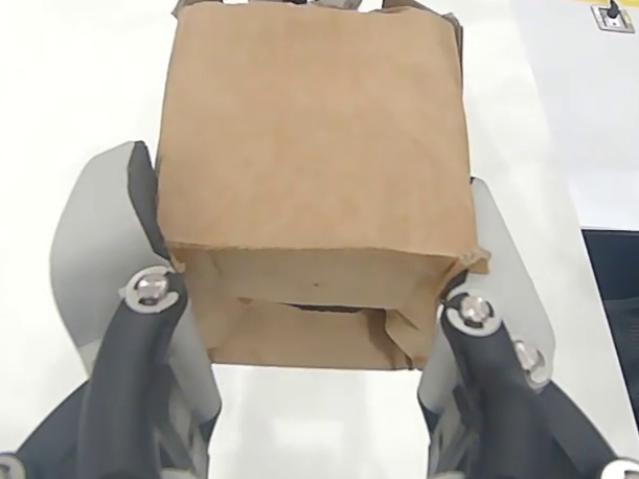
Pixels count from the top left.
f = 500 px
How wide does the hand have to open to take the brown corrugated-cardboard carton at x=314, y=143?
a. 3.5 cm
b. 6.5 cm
b
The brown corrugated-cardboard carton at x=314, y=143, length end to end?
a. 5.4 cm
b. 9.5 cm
b
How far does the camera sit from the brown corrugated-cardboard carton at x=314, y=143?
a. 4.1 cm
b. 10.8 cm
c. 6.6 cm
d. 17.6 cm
b
